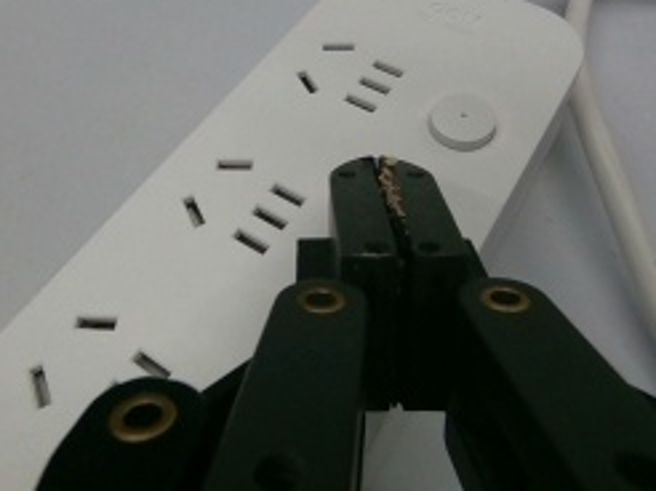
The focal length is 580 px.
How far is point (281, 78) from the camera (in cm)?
13.8
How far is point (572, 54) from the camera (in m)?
0.138
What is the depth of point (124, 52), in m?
0.193
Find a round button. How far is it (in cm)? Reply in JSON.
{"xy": [462, 121], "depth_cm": 12.6}
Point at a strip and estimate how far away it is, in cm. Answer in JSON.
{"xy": [201, 246], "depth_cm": 11.3}
